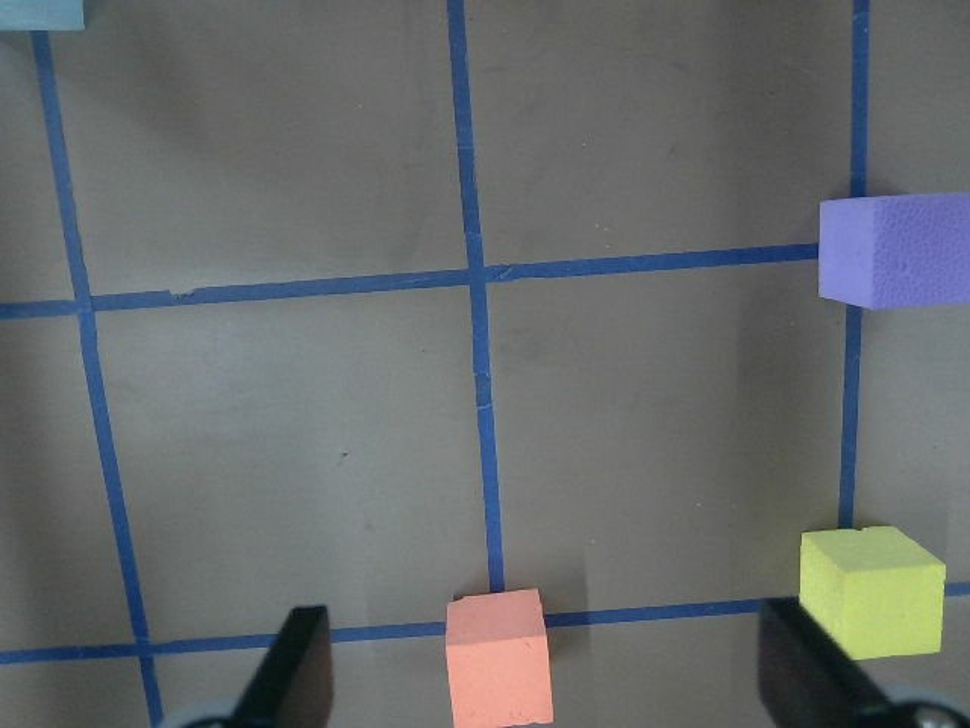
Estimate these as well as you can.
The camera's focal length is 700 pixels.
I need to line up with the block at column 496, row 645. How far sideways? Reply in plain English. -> Lining my fingers up with the block at column 496, row 645 takes a sideways move of 0.8cm left.
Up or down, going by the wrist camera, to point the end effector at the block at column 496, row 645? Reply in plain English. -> In my own camera frame, to point at the block at column 496, row 645 I have to go down.
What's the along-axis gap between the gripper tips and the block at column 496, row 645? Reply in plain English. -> Measured along the approach axis, the fingertips are short of the block at column 496, row 645 by 24.7cm.
